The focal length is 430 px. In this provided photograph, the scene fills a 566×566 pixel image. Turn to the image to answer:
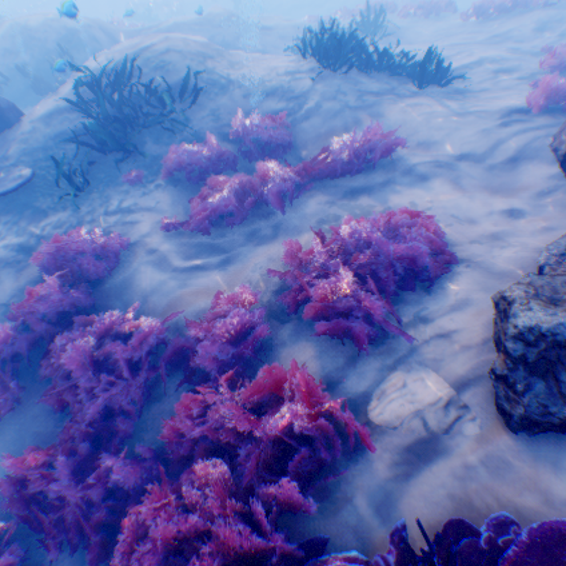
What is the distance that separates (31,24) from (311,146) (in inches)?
572

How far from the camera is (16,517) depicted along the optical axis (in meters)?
4.97

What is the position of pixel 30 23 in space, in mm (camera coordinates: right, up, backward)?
(-9897, 10140, -15669)

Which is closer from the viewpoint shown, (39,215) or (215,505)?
(215,505)

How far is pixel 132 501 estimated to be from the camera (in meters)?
4.65

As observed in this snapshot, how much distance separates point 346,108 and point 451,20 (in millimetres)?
13758

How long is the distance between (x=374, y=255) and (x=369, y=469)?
253 centimetres

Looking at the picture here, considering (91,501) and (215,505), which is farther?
(91,501)

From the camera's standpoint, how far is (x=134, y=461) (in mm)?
4860

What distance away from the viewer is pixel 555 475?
3.35 m

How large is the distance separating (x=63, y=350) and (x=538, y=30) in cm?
1755

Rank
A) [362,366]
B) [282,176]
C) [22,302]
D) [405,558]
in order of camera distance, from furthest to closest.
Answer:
[282,176] → [22,302] → [362,366] → [405,558]

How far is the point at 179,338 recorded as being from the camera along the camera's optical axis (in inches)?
217

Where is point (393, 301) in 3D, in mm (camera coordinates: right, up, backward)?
(1317, -204, -5286)

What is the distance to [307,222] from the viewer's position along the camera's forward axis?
6.79 m

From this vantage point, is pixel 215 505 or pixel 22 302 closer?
pixel 215 505

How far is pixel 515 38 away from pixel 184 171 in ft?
44.1

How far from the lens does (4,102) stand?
31.1 ft

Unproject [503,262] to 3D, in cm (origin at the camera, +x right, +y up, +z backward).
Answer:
(261, 26, -524)

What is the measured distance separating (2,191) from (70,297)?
134 inches

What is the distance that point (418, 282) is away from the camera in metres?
5.40

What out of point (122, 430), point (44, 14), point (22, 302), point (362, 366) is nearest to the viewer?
point (362, 366)

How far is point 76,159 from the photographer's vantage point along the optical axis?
855 cm
